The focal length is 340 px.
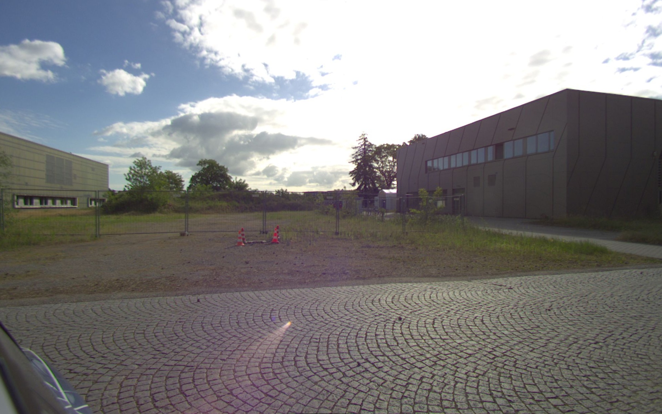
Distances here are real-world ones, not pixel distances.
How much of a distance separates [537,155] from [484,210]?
26.4 feet

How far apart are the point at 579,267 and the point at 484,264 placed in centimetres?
214

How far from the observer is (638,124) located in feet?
92.1

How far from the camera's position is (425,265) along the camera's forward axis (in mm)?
8480

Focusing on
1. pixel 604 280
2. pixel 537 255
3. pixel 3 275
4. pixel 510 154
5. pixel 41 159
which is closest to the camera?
pixel 604 280

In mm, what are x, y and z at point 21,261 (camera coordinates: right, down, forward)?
(-8190, 1455, 9248)

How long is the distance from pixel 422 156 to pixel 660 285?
42405 mm

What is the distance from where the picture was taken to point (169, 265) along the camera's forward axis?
8.52m

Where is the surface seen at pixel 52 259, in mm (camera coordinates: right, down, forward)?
(-7726, 1474, 9721)

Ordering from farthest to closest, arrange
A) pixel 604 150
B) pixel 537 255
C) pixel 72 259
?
pixel 604 150
pixel 537 255
pixel 72 259

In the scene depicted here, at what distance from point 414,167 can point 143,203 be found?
3952 cm

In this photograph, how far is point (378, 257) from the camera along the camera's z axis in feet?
32.5

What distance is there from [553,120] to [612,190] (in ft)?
23.5

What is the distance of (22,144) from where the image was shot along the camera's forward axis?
4779 cm

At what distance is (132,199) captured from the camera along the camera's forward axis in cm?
4898

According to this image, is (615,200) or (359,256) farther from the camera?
(615,200)

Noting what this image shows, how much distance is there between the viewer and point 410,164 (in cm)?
5053

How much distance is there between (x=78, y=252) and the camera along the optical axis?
11086 millimetres

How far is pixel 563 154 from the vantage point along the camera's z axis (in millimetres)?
26669

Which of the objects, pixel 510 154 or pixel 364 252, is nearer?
pixel 364 252

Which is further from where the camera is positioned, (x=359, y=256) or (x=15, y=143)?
(x=15, y=143)

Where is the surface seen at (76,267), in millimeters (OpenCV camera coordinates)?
(-6039, 1442, 8341)

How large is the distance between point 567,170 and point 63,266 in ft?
103
